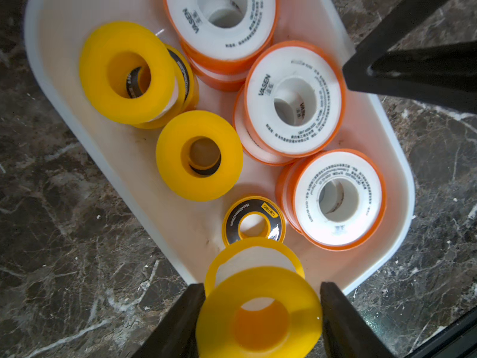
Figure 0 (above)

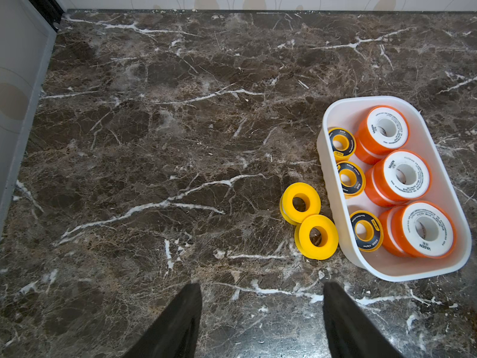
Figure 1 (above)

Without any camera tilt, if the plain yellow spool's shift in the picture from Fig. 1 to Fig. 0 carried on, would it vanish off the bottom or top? Top
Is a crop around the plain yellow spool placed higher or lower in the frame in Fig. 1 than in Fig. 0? Lower
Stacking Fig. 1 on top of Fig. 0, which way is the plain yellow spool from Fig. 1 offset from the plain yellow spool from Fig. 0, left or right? Right
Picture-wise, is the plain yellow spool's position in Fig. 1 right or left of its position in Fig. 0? Right
